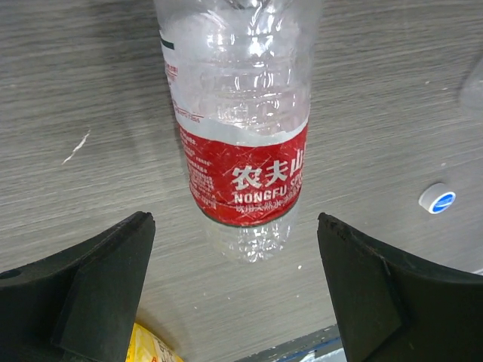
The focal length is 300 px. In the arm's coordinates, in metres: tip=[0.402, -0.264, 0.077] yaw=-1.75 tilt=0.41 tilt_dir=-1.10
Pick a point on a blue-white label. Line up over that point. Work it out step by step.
Blue-white label: pixel (447, 200)
Where the gripper would land: (235, 218)
Error right in the picture ≈ 0.240 m
Error up in the picture ≈ -0.085 m (measured in the arm's xy plane; from this camera angle, the point appears above the landing spot)
Picture right, in the arm's axes = (cos(yaw), sin(yaw)) = (cos(-1.75), sin(-1.75)) = (-0.178, -0.984)
Picture up, in the arm's axes = (-sin(yaw), cos(yaw)) = (0.984, -0.178)
Move = error right × picture right + error up × picture up = 0.240 × (-0.178, -0.984) + (-0.085) × (0.984, -0.178) = (-0.126, -0.221) m
New position = tip + move = (0.402, -0.264) + (-0.126, -0.221) = (0.276, -0.485) m
Distance to move = √((-0.126)² + (-0.221)²) = 0.254 m
Lined up already (within 0.02 m)? 0.254 ≥ 0.02, so no
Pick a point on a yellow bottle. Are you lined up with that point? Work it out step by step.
Yellow bottle: pixel (146, 347)
Where the gripper would land: (235, 218)
Error right in the picture ≈ -0.067 m
Error up in the picture ≈ -0.149 m
Picture right, in the arm's axes = (cos(yaw), sin(yaw)) = (cos(-1.75), sin(-1.75)) = (-0.178, -0.984)
Picture up, in the arm's axes = (-sin(yaw), cos(yaw)) = (0.984, -0.178)
Move = error right × picture right + error up × picture up = -0.067 × (-0.178, -0.984) + (-0.149) × (0.984, -0.178) = (-0.135, 0.092) m
New position = tip + move = (0.402, -0.264) + (-0.135, 0.092) = (0.267, -0.172) m
Distance to move = √((-0.135)² + 0.092²) = 0.163 m
Lined up (within 0.02 m)? 0.163 ≥ 0.02, so no
